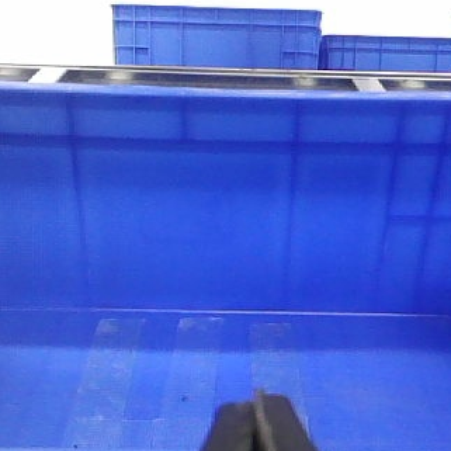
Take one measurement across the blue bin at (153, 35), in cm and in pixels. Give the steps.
Real size ≈ 31.0 cm
Edges: (115, 34), (320, 40)
Size in the image = √((320 − 115)² + (40 − 34)²) = 205 px
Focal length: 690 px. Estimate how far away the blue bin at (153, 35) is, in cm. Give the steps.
Depth = focal length × real size ÷ size in the image = 690 × 31.0 ÷ 205 = 104.3 cm
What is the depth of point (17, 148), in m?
0.410
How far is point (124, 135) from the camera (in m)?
0.406
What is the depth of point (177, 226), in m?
0.434
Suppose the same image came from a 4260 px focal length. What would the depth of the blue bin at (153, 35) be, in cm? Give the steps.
Depth = focal length × real size ÷ size in the image = 4260 × 31.0 ÷ 205 = 644.2 cm
